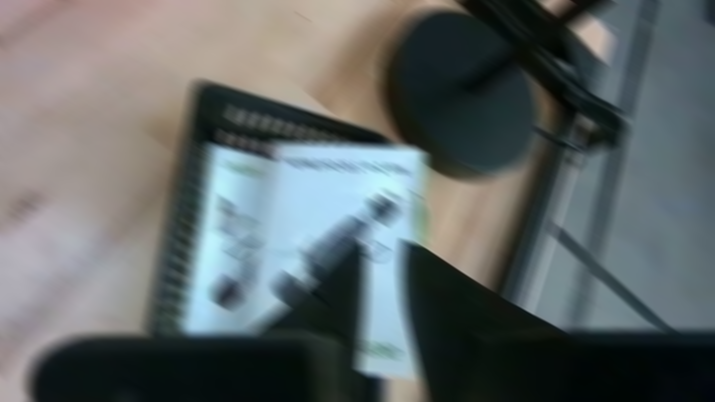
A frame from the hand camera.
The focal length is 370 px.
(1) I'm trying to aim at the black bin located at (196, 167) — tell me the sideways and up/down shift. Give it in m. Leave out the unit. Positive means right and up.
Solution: -0.092, 0.005
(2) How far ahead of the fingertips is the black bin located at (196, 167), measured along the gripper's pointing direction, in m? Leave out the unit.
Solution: 0.086
